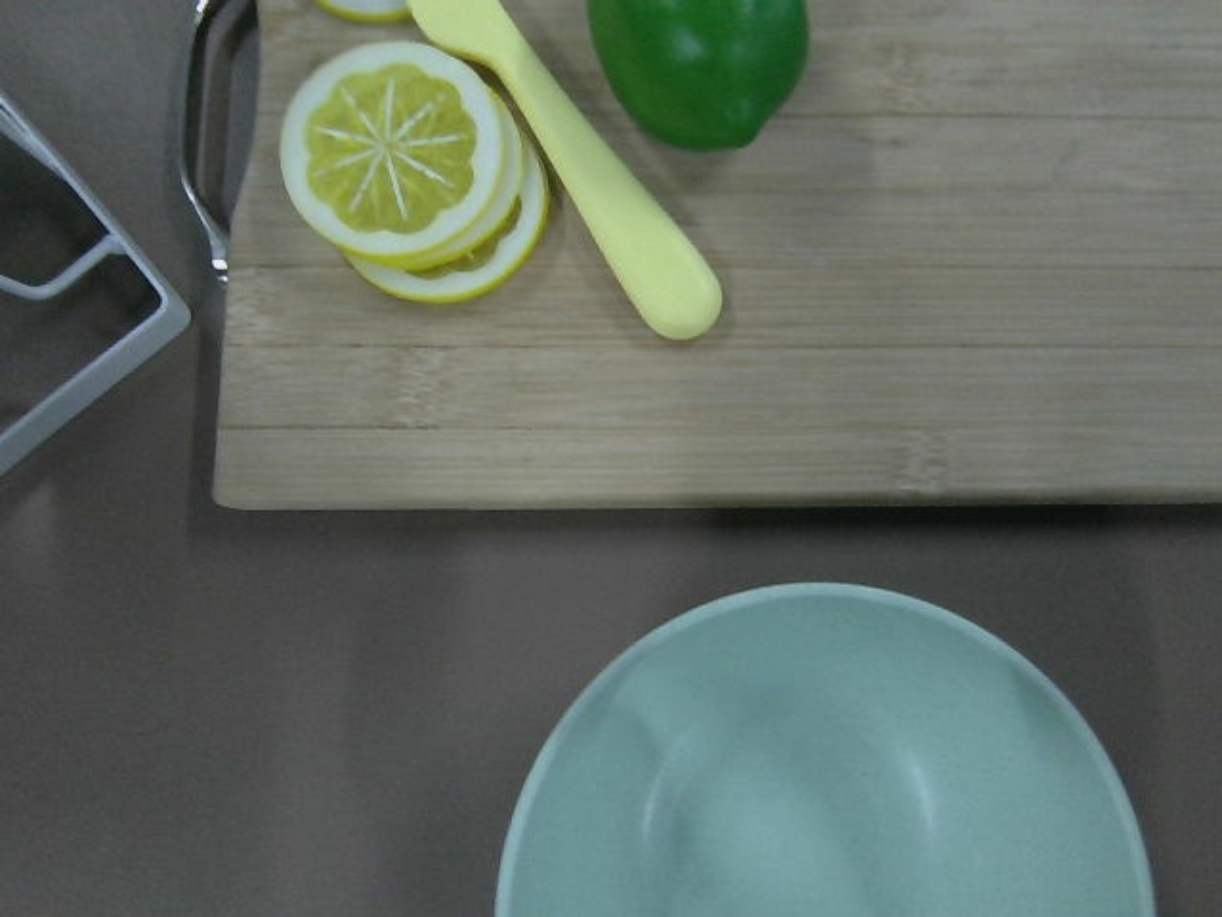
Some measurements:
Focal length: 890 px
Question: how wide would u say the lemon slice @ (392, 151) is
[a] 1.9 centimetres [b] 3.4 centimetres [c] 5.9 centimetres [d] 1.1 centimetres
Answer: c

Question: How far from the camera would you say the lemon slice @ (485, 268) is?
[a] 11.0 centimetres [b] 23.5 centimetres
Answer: b

